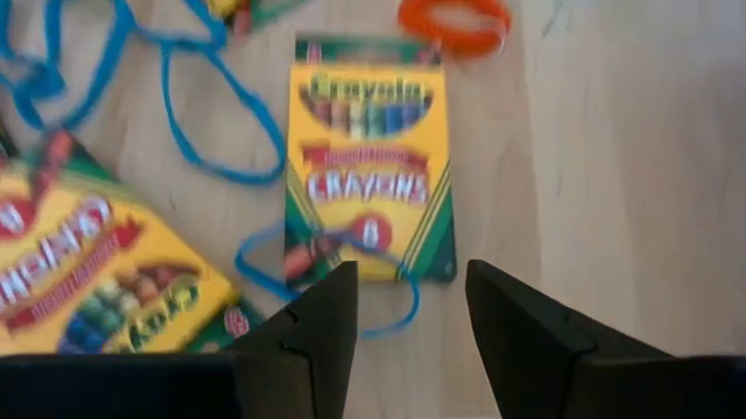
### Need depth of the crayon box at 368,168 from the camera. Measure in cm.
~16.0 centimetres

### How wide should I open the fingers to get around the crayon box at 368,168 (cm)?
~6.9 centimetres

